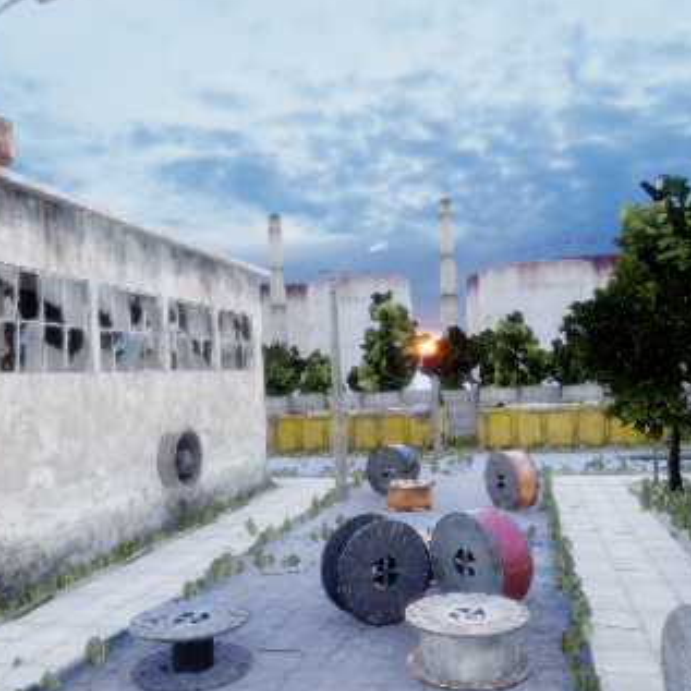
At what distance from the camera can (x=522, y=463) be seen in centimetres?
2404

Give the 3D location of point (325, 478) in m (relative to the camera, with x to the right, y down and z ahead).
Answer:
(-0.96, 6.71, 34.56)

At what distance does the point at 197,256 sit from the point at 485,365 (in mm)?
33714

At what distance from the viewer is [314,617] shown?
14331 mm

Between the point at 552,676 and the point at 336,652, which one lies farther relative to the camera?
the point at 336,652

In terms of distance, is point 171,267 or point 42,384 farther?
point 171,267

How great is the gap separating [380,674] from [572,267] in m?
73.7

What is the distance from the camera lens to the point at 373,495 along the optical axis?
28.8 m

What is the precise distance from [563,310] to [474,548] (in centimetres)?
6876

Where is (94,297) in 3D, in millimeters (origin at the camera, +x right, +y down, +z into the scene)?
(-7138, -1313, 20026)

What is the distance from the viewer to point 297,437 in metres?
46.5

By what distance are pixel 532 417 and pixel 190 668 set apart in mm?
34207

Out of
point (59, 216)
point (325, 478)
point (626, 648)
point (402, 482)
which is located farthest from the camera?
point (325, 478)

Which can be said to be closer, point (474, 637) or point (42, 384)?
point (474, 637)

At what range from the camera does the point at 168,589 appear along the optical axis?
16.8m

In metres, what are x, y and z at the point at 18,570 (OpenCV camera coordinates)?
(-7.69, 5.33, 16.35)

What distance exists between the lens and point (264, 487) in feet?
104

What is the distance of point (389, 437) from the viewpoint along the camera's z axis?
44986mm

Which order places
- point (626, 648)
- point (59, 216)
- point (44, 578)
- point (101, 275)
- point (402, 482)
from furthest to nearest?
point (402, 482), point (101, 275), point (59, 216), point (44, 578), point (626, 648)

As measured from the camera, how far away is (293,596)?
52.1ft

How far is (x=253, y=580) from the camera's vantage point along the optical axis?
17236mm

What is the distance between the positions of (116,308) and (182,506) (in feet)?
43.0

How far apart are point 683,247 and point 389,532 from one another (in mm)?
8385
